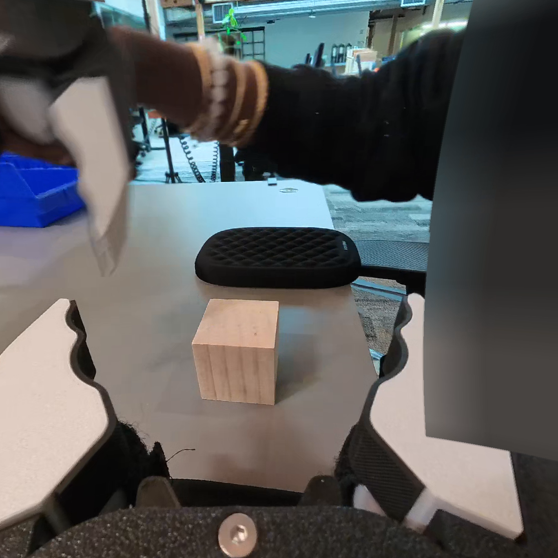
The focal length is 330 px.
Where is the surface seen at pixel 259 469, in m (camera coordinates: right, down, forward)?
(-0.011, 0.108, 0.175)

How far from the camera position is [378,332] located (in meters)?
1.388

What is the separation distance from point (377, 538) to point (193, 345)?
0.159 m

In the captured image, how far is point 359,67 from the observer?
545.2cm

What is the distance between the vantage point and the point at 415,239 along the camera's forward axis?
7.238 ft

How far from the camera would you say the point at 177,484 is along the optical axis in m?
0.155

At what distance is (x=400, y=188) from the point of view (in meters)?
0.360

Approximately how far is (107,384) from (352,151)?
0.978ft

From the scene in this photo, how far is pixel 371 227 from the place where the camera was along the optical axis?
2.363m

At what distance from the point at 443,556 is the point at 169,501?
43 mm

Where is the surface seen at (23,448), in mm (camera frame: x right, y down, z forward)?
(-52, 35, 58)

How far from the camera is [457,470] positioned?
0.063 metres

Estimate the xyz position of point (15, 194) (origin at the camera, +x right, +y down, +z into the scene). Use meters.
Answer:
(-0.404, -0.127, 0.469)

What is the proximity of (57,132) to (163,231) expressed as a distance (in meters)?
0.346

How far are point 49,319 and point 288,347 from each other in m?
0.192

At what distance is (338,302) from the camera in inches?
12.68

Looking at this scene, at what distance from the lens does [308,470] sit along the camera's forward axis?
6.94 inches
